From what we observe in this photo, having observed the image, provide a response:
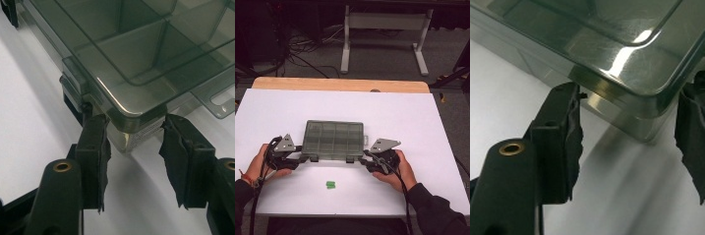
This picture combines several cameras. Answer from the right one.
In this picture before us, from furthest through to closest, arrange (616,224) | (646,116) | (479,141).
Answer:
(479,141) → (616,224) → (646,116)

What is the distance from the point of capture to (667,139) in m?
0.11

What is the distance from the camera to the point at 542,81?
136mm

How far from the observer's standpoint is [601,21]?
0.09 meters

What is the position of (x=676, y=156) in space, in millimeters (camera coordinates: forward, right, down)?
(108, 36, 16)

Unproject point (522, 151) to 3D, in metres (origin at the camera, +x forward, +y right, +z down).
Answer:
(0.068, -0.016, 0.008)

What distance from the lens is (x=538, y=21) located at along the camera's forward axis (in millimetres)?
95

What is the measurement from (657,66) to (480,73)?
102mm

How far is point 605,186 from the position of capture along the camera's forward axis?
0.11 metres

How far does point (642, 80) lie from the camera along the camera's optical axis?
7.8 centimetres

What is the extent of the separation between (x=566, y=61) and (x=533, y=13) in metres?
0.02

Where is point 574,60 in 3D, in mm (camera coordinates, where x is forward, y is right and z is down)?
(86, -4, -18)

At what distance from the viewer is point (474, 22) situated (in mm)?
115

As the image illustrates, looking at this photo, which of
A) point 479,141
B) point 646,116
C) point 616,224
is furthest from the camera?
point 479,141

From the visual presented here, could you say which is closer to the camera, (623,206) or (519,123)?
(623,206)

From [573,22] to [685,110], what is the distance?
47 mm

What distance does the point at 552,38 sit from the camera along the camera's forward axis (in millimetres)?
90

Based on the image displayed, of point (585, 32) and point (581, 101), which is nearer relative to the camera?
point (585, 32)

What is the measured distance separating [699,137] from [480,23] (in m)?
0.09

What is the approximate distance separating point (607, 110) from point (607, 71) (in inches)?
0.92

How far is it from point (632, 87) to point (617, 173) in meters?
0.04

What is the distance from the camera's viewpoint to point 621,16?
0.09 metres

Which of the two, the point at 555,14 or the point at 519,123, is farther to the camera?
the point at 519,123
